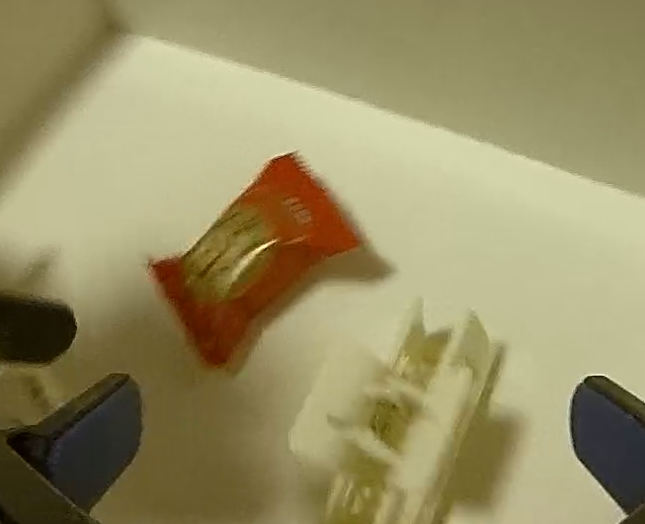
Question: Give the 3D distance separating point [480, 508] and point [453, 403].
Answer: 4.5 cm.

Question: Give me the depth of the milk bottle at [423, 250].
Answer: Not found.

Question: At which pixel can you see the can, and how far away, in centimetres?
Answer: Can not visible.

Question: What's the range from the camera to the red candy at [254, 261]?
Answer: 23.6 cm.

